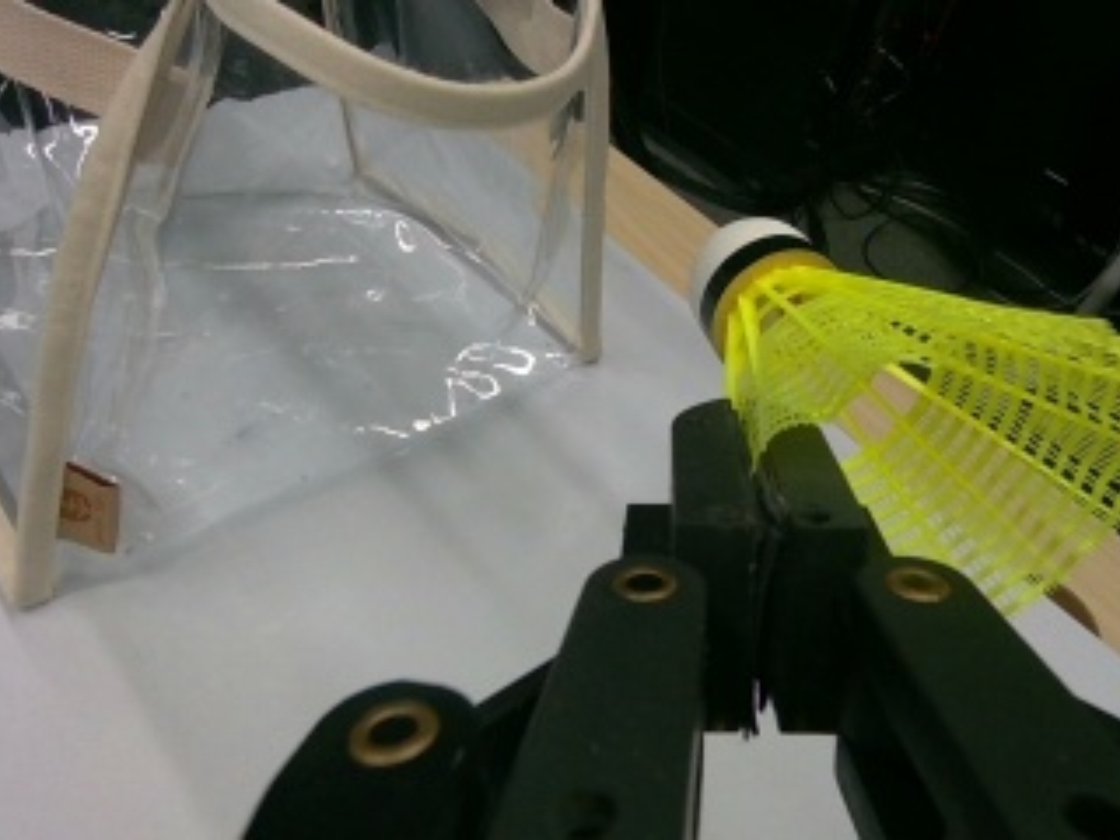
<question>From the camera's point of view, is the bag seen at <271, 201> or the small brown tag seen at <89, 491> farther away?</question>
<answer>Probably the bag.</answer>
